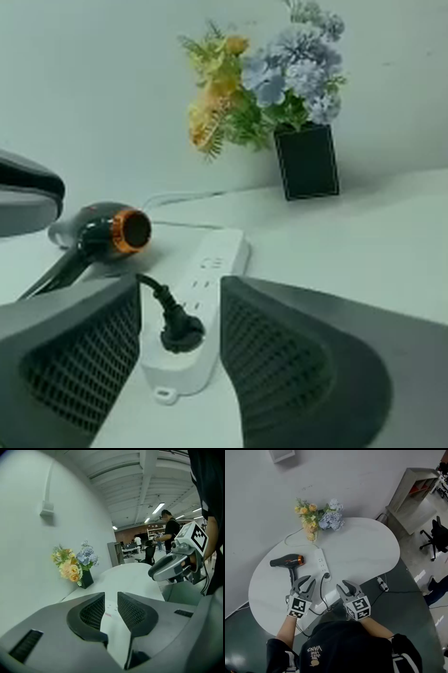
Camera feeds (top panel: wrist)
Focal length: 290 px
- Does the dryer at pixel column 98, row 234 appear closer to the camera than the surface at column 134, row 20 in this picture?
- Yes.
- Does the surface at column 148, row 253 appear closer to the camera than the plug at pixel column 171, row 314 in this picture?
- No.
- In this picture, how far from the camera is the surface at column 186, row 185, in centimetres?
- About 60.8 centimetres.
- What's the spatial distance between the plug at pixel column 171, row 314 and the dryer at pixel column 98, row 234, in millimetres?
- About 190 millimetres.
